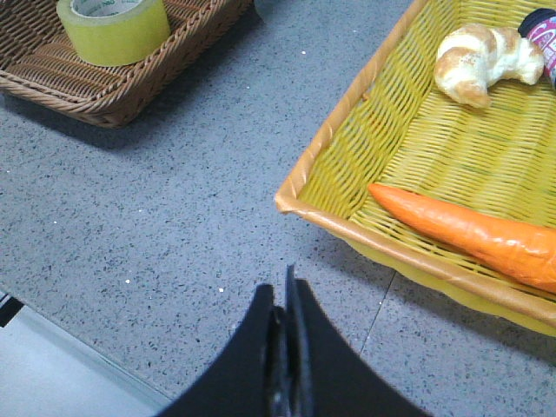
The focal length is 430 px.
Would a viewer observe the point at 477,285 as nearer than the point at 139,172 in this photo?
Yes

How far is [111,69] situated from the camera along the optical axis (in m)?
0.47

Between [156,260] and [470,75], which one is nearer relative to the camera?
[156,260]

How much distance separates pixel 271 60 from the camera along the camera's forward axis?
48.7 cm

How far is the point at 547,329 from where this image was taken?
24.3cm

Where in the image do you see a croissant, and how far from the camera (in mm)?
[486,55], 390 mm

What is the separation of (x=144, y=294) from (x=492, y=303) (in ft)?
0.77

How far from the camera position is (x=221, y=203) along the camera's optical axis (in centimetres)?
36.9

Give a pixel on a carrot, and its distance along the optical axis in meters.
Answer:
[470,229], 0.288 meters

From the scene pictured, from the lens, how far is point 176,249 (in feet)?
1.13

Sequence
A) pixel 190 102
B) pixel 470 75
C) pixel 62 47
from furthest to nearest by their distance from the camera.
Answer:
1. pixel 62 47
2. pixel 190 102
3. pixel 470 75

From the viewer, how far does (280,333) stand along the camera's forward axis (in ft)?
0.30

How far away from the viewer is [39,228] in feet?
1.20

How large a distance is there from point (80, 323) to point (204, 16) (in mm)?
305

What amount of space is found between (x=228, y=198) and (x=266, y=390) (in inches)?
12.11

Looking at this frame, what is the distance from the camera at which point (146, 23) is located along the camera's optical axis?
45.4 cm

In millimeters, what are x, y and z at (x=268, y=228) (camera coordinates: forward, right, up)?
(351, -5, -24)

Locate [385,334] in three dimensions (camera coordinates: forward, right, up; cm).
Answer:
(29.3, 7.5, -9.3)

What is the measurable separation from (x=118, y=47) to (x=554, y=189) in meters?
0.43

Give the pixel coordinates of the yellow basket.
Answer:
(331, 208)
